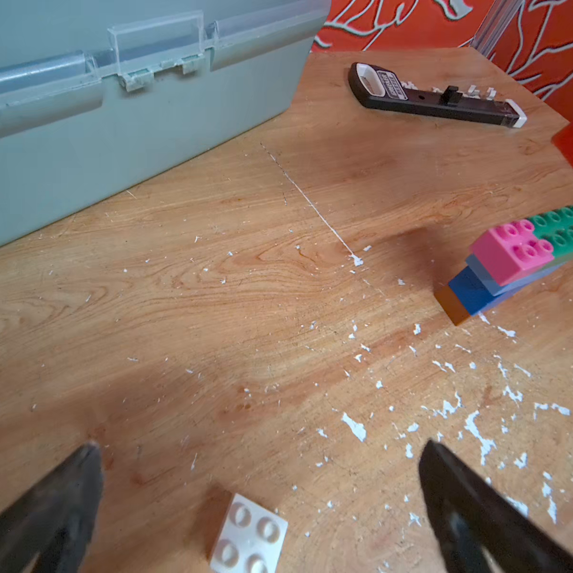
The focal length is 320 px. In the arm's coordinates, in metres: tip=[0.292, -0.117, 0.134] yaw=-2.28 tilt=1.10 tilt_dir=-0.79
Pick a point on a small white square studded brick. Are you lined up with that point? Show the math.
Small white square studded brick: pixel (249, 533)
Where the gripper would land if lowered straight down: (225, 491)
Gap right in the picture ~ 0.011 m
Gap up in the picture ~ -0.018 m
Picture right, in the arm's axes = (cos(yaw), sin(yaw)) = (cos(-2.28), sin(-2.28)) = (-0.651, -0.759)
Picture up, in the arm's axes = (-sin(yaw), cos(yaw)) = (0.759, -0.651)
Move = gap right * picture right + gap up * picture up = 0.011 * (-0.651, -0.759) + (-0.018) * (0.759, -0.651) = (-0.021, 0.003) m
New position = tip + move = (0.292, -0.117) + (-0.021, 0.003) = (0.271, -0.114) m
Distance to move = sqrt((-0.021)**2 + 0.003**2) = 0.021 m
Lined up (within 0.02 m)? 0.021 >= 0.02, so no
